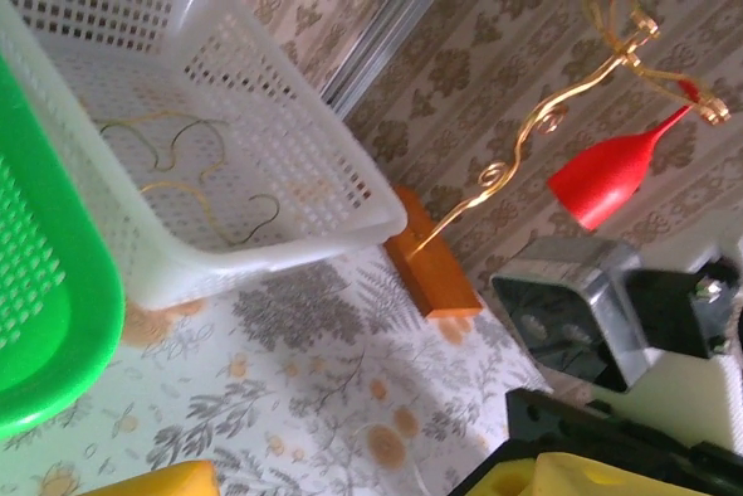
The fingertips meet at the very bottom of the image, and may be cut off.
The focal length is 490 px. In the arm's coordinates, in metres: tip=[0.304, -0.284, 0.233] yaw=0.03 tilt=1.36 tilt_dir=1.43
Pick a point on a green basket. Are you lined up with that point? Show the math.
Green basket: pixel (42, 301)
Spot straight below the gripper: below the image
Gap right in the image ≈ -0.087 m
Gap up in the image ≈ 0.126 m
Image right, in the arm's axes = (cos(yaw), sin(yaw)) = (cos(0.03), sin(0.03)) = (1.000, 0.030)
Image up, in the arm's axes = (-sin(yaw), cos(yaw)) = (-0.030, 1.000)
Move = gap right × image right + gap up × image up = -0.087 × (1.000, 0.030) + 0.126 × (-0.030, 1.000) = (-0.091, 0.123) m
Target = tip + move = (0.304, -0.284) + (-0.091, 0.123) = (0.213, -0.161) m
Distance to move = √((-0.091)² + 0.123²) = 0.153 m
Lined up (within 0.02 m)? 0.153 ≥ 0.02, so no
